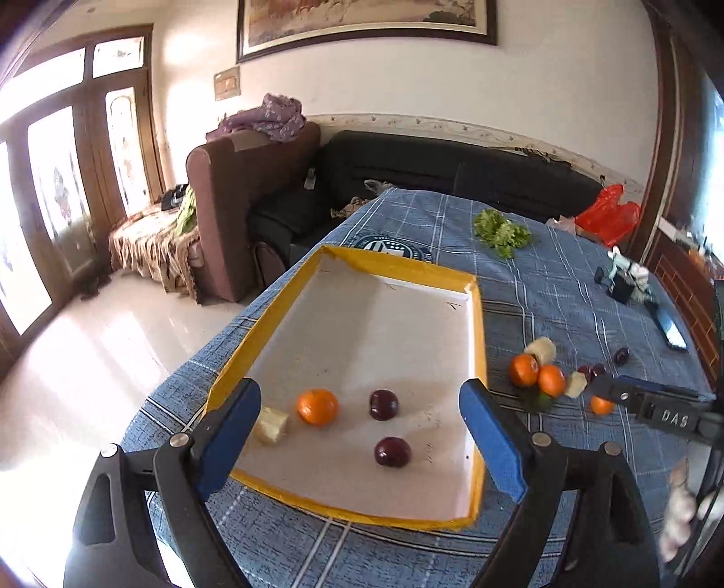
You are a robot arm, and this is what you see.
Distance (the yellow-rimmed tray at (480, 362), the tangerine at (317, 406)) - 161 millimetres
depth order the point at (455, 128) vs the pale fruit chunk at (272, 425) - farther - The point at (455, 128)
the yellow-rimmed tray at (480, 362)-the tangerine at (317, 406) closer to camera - The tangerine
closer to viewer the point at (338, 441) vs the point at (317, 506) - The point at (317, 506)
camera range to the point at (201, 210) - 1147 millimetres
